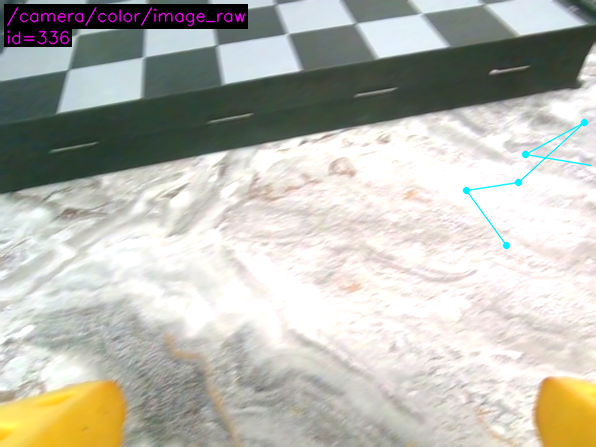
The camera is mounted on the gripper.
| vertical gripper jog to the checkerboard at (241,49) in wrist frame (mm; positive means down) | -74 |
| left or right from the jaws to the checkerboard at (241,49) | left |
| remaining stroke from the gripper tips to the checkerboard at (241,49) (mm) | 179 |
